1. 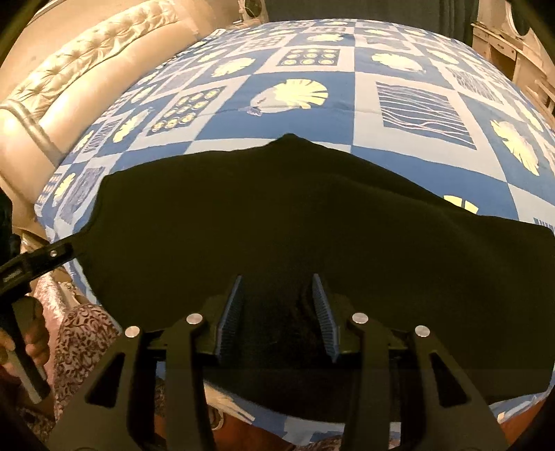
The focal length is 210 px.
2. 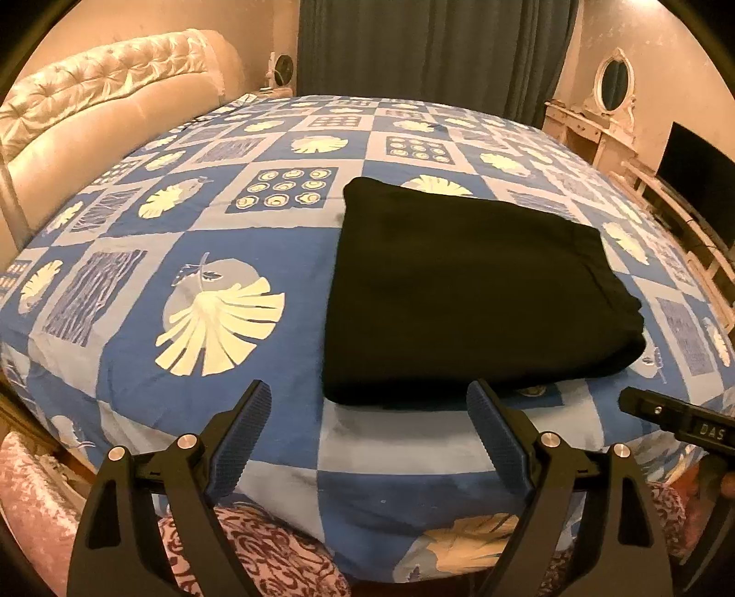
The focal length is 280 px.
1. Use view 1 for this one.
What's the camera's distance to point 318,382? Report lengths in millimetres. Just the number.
97
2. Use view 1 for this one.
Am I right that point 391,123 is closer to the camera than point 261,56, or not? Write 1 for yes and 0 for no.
1
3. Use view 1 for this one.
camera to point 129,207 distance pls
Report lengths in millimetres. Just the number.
216
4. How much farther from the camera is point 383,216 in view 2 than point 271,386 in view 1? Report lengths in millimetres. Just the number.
145
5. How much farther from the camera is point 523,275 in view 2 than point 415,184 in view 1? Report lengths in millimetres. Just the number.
50
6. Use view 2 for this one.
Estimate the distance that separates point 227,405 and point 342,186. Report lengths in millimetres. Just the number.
343
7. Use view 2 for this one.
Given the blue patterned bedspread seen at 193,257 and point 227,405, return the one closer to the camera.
point 227,405
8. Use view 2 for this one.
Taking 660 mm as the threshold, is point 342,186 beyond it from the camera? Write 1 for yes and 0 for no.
0
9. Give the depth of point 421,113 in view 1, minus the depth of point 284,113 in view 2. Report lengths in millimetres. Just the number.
-622
